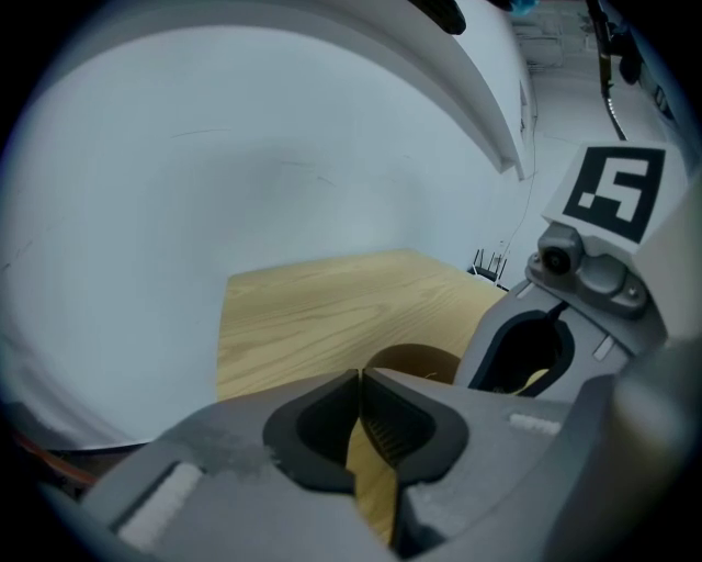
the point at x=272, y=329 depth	21.1 cm
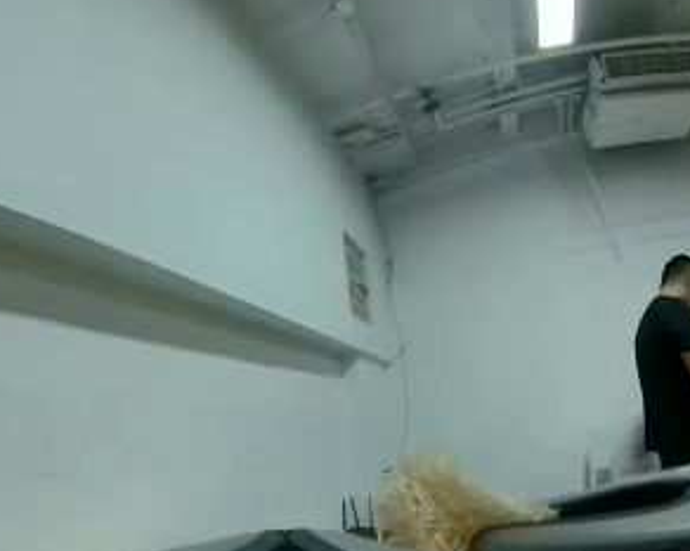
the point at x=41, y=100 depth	57.1 cm
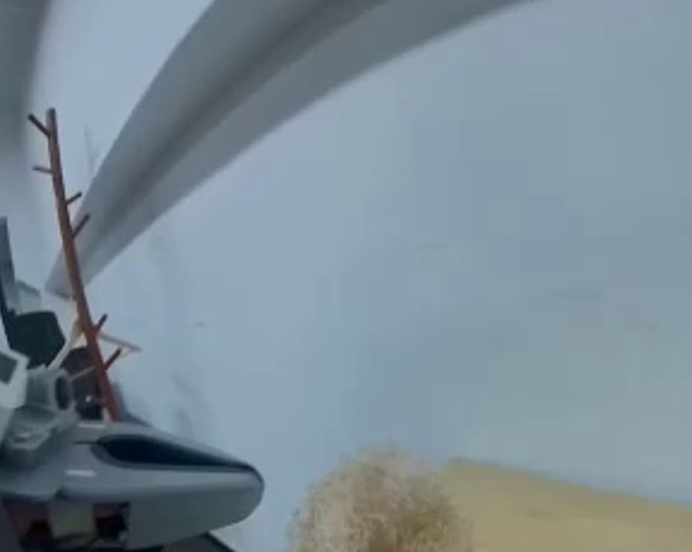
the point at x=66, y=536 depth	10.0 cm
